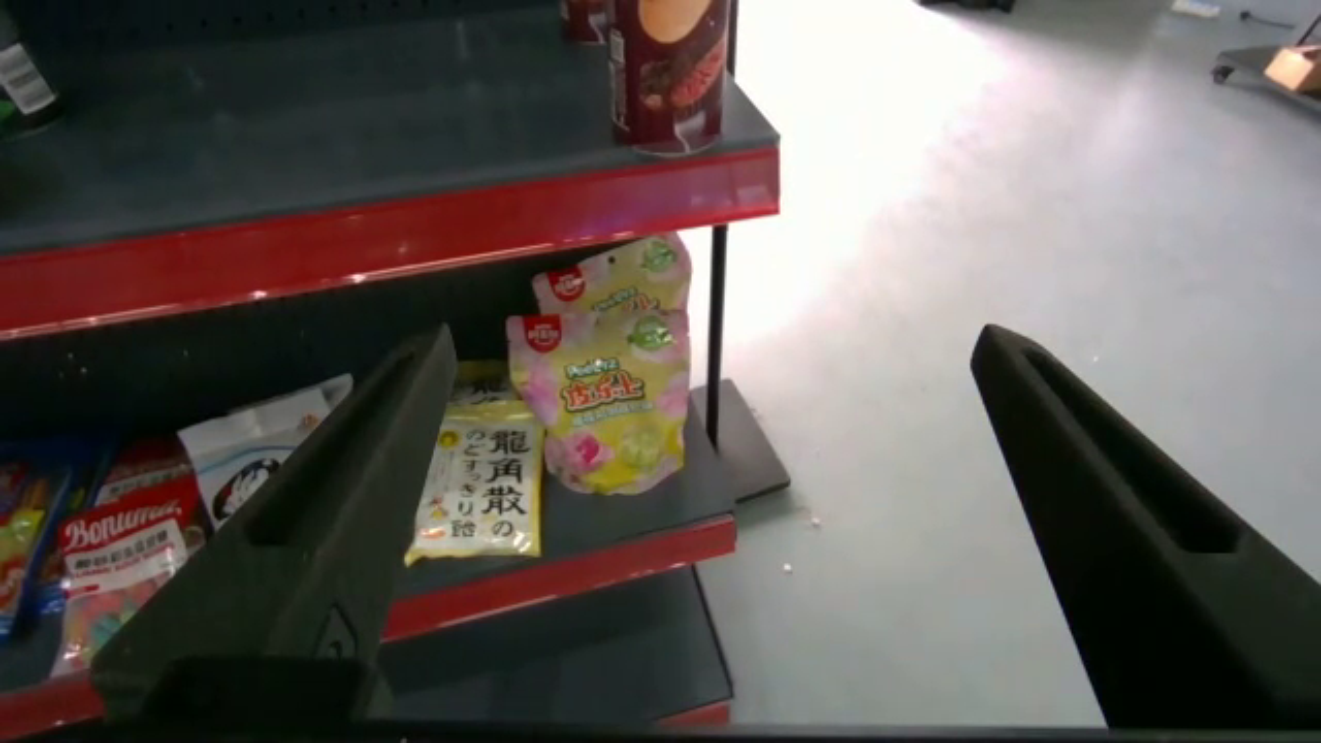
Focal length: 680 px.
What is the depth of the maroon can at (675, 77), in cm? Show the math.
Physical size ≈ 5.9 cm
Opposite edges: (614, 77), (723, 77)
Apparent size = 723 - 614 = 109 px
Distance = focal length * physical size / apparent size = 680 * 5.9 / 109 = 36.8 cm
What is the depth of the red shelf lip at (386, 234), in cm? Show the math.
Physical size ≈ 3.9 cm
Opposite edges: (382, 203), (393, 274)
Apparent size = sqrt((393 - 382)^2 + (274 - 203)^2) = 72 px
Distance = focal length * physical size / apparent size = 680 * 3.9 / 72 = 36.8 cm
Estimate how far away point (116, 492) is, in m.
0.696
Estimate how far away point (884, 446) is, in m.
1.495
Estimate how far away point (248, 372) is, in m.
0.775
